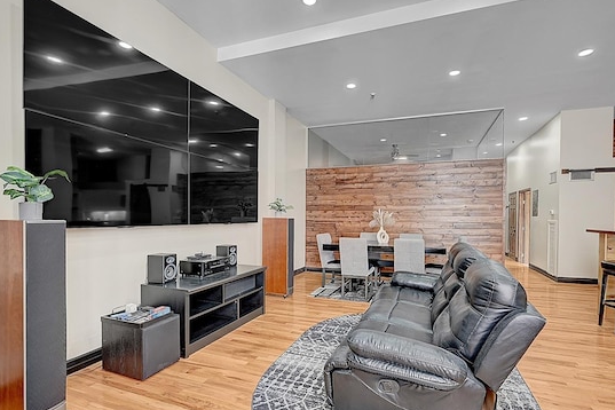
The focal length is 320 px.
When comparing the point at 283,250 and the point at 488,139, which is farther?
the point at 488,139

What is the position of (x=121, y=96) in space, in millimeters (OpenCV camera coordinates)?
(-1590, -925, 2884)

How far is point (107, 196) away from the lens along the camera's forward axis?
2.72 meters

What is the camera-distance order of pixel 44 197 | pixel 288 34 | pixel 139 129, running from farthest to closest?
1. pixel 288 34
2. pixel 139 129
3. pixel 44 197

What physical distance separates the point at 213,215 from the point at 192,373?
1.93m

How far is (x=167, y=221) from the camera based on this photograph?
3.32 m

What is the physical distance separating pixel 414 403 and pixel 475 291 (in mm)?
656

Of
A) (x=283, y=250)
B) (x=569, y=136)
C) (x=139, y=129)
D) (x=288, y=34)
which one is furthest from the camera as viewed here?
(x=569, y=136)

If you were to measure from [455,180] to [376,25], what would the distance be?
3.55m

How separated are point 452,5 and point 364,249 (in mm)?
3093

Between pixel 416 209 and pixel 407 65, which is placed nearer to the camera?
pixel 407 65

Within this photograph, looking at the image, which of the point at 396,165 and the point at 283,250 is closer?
the point at 283,250

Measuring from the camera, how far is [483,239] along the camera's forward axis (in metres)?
5.75

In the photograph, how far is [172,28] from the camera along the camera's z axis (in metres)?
3.64

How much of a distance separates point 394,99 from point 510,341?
4764mm

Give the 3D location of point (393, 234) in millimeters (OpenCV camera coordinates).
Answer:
(1771, 610, 6403)

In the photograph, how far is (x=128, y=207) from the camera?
2908mm

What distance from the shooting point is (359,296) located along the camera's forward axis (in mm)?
4730

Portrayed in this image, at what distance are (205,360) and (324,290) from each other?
104 inches

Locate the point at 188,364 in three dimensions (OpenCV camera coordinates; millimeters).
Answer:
(-989, 1342, 2662)

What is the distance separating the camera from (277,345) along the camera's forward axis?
302 cm

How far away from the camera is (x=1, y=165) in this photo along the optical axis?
220 cm

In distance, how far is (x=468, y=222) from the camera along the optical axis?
584 centimetres
